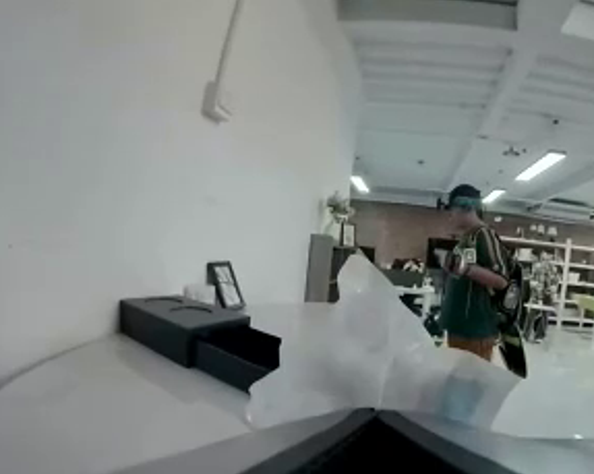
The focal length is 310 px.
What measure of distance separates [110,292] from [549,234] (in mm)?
4950

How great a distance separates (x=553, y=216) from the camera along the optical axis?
3568mm

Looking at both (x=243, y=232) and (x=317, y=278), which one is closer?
(x=243, y=232)

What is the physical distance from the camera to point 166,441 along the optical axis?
302 mm

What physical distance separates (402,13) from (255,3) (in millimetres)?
1232

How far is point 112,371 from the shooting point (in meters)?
0.45

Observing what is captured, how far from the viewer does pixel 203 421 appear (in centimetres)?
35.3

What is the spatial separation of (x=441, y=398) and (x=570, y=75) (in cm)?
305.2

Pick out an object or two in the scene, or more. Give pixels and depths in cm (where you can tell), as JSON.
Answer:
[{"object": "open dark box", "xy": [234, 352]}, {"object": "white crumpled paper", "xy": [381, 352], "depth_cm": 11.3}]

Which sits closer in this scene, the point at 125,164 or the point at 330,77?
the point at 125,164

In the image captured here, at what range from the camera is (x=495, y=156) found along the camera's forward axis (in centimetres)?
341.6

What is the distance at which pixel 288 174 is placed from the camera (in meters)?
1.40

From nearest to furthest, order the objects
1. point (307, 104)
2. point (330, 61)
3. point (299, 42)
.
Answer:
point (299, 42) < point (307, 104) < point (330, 61)

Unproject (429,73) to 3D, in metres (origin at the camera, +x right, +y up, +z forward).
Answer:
(1.112, 1.496, 2.461)

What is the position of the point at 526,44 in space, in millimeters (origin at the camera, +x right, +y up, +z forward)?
(1387, 1293, 1490)

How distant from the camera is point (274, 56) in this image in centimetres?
112.9

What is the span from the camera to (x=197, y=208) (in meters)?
0.86

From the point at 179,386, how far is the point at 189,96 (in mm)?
661
